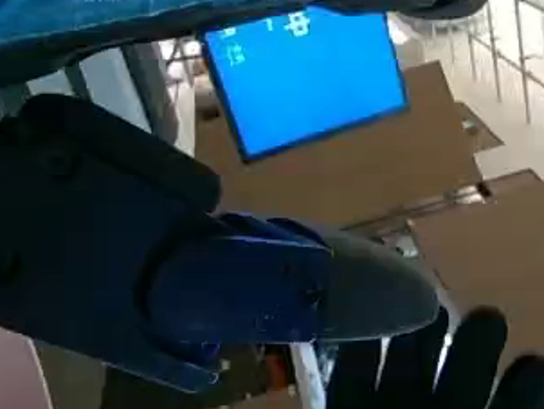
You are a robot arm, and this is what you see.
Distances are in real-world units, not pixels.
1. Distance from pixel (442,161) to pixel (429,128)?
About 0.19 meters.
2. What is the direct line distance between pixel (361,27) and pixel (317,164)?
About 2.31 meters.
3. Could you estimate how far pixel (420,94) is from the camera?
About 3.70 meters.
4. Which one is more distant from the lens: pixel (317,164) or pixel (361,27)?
Pixel (317,164).
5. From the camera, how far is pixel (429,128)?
About 3.64 meters.
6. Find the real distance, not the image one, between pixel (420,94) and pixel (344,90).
About 2.53 meters.
